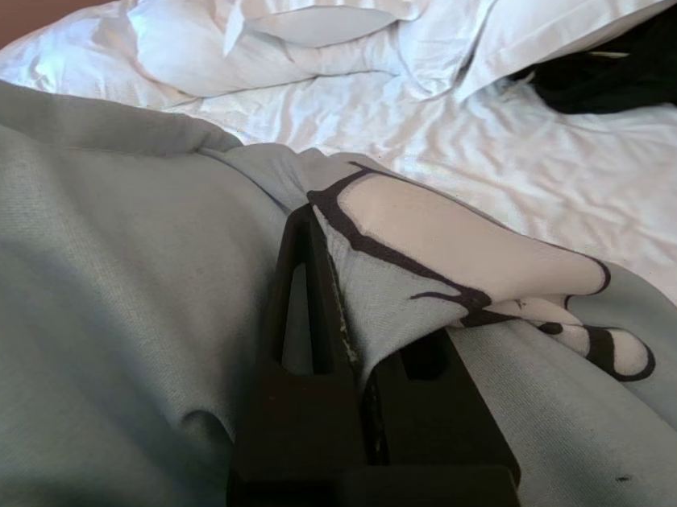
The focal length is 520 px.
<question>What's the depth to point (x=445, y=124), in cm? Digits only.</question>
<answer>100.6</answer>
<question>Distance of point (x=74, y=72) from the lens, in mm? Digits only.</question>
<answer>1251</answer>
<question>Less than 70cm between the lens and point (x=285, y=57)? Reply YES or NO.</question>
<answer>NO.</answer>
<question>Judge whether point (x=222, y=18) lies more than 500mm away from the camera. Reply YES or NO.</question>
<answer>YES.</answer>
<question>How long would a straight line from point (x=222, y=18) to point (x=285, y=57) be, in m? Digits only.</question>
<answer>0.195</answer>
